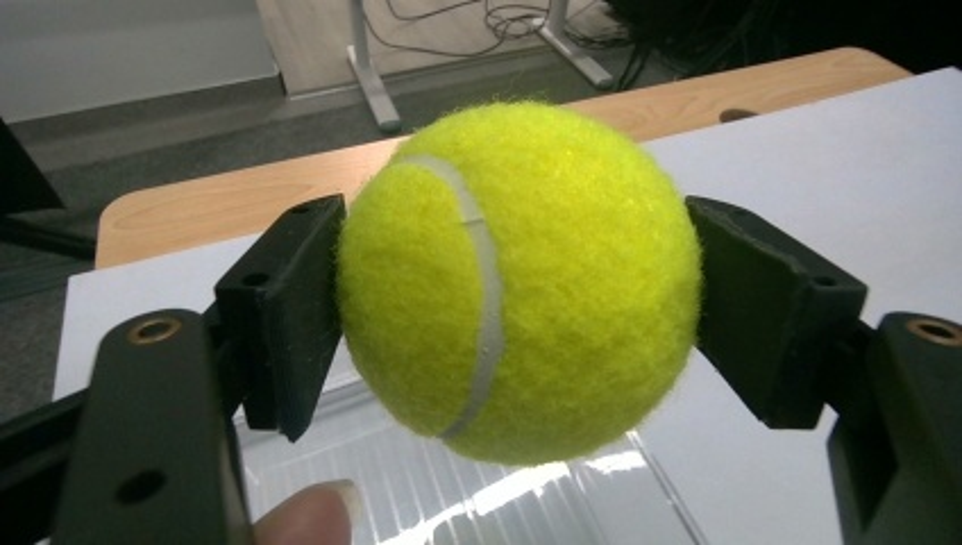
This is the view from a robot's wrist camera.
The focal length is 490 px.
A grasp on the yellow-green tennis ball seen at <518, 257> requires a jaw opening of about 0.070 metres.
